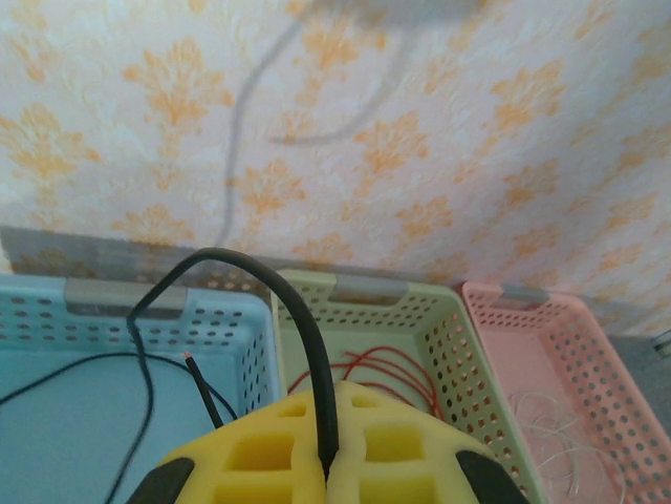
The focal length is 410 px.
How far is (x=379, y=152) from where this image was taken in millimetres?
296

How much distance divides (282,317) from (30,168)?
23.5cm

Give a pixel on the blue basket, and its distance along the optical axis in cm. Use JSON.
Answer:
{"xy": [63, 315], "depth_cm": 29.2}

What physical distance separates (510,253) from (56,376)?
0.427 metres

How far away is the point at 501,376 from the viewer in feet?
1.658

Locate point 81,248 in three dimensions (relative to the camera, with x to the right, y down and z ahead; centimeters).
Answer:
(-19.2, -0.4, 31.6)

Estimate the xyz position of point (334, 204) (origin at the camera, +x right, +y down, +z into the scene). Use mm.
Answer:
(4, -39, 330)

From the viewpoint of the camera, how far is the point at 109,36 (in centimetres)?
20.5

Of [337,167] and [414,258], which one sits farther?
[414,258]

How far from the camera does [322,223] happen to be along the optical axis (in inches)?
13.55

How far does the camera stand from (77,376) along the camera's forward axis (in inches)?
12.44

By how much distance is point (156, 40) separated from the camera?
0.211m

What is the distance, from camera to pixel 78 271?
33.4 centimetres

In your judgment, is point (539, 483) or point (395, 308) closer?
point (539, 483)

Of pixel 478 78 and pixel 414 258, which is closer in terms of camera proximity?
pixel 478 78

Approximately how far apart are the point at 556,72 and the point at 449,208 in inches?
5.04

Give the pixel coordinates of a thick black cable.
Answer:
[262,275]

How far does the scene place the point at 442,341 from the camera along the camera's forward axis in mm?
443

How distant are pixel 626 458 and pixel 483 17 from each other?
496 millimetres
